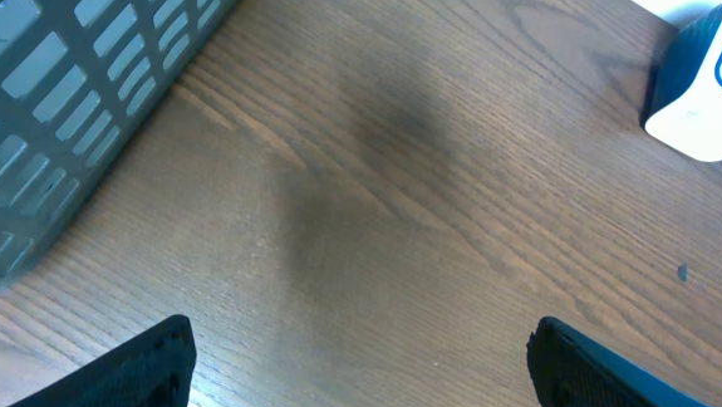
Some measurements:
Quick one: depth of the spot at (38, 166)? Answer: 177 mm.
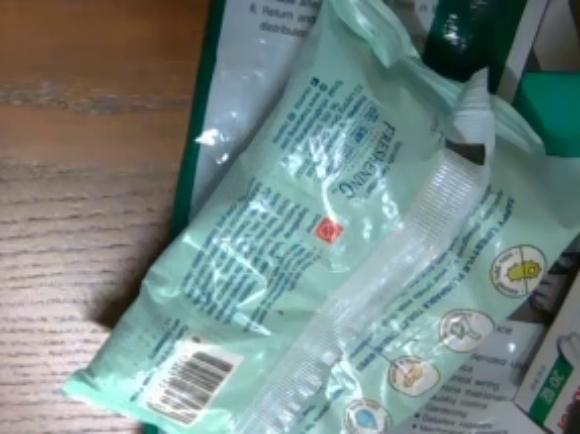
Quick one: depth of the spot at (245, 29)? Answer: 162 mm.
